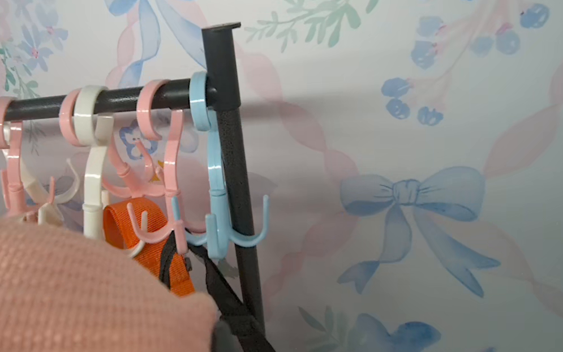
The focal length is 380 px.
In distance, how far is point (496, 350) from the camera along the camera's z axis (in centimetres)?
52.7

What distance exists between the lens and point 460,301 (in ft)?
1.674

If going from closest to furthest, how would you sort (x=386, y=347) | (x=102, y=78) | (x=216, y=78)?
(x=216, y=78)
(x=102, y=78)
(x=386, y=347)

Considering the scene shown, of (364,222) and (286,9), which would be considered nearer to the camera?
(286,9)

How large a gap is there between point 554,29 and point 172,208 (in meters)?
0.360

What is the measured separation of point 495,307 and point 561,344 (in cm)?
6.9

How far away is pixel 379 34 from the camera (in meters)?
0.401

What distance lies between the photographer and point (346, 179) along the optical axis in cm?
47.7

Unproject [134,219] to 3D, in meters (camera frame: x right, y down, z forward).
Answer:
(-0.114, 0.031, 0.282)

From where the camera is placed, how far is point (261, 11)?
0.414 metres

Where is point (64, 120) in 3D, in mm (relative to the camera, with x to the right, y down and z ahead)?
(-151, -35, 240)

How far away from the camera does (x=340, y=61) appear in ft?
1.380

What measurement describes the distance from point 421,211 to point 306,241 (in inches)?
5.58

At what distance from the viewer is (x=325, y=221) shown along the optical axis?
50.7 cm

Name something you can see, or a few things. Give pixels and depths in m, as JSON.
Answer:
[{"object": "blue hook", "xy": [224, 198], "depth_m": 0.257}]

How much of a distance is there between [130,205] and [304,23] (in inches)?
10.21

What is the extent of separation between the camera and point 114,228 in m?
0.291

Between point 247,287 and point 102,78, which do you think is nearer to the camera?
point 247,287
